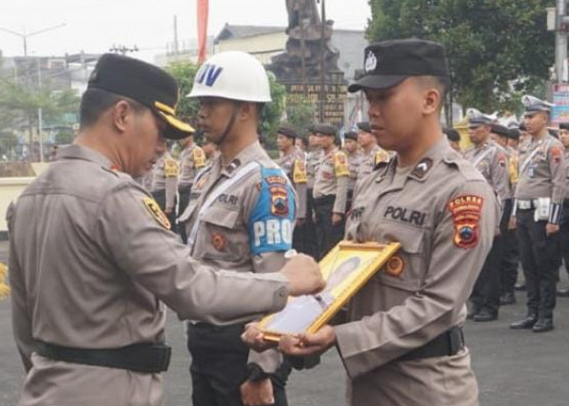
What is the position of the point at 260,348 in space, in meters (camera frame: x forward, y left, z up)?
(2.87, 0.07, -0.41)

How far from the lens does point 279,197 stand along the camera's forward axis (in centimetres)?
357

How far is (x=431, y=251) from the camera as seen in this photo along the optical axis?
2813 mm

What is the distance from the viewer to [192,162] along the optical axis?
15247 mm

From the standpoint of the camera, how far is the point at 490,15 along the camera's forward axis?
21.6 metres

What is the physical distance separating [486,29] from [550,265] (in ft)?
43.6

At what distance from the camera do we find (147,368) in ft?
8.65

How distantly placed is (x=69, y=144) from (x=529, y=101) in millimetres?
7640

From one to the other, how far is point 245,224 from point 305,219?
11235 millimetres

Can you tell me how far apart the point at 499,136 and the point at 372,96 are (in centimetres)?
904

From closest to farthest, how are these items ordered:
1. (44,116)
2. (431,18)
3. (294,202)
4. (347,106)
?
(294,202)
(431,18)
(347,106)
(44,116)

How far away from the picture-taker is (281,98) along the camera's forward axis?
29084 millimetres

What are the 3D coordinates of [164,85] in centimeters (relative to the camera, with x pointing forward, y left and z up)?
(275, 32, 32)

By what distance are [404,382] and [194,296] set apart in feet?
2.21

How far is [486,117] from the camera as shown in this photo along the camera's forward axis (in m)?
10.5

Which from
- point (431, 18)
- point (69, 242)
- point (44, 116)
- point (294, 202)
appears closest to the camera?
point (69, 242)

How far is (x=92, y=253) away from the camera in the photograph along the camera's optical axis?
2.54 m

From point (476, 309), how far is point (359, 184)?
6824 millimetres

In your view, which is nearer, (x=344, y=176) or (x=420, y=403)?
(x=420, y=403)

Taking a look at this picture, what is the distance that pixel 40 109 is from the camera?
58.3 meters

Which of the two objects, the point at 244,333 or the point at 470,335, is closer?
the point at 244,333

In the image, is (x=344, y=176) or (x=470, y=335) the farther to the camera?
(x=344, y=176)

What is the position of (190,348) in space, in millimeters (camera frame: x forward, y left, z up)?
(3620, 332, -515)
